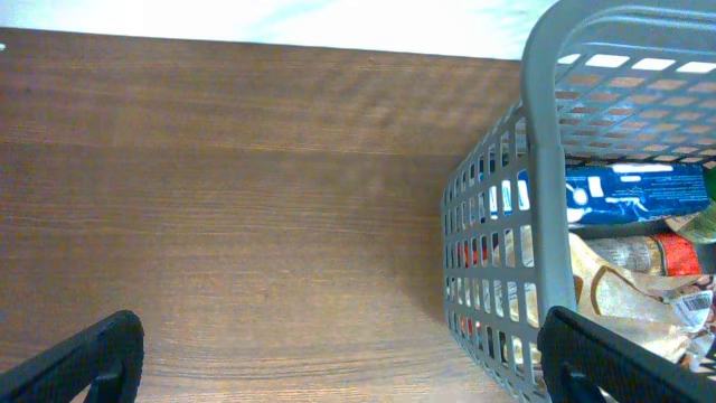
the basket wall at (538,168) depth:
7.2 inches.
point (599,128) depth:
13.7 inches.
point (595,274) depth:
14.7 inches.
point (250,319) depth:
16.4 inches.
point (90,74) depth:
17.6 inches.
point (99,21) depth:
17.4 inches.
